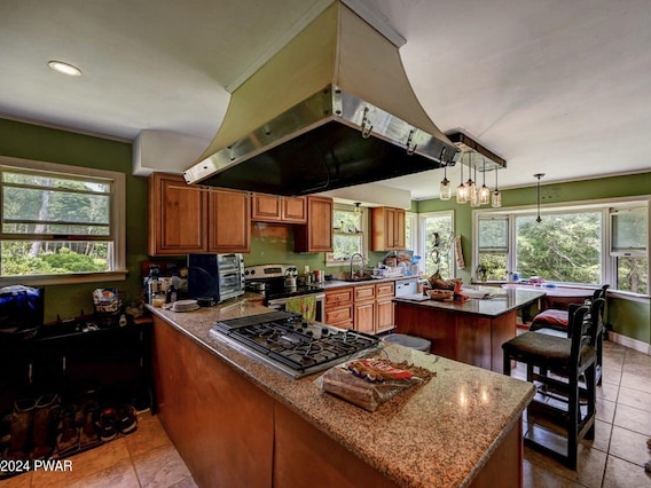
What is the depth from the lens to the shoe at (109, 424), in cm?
227.8
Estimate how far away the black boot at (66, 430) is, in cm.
214.8
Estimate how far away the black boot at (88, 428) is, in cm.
221.5
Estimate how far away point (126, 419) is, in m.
2.360
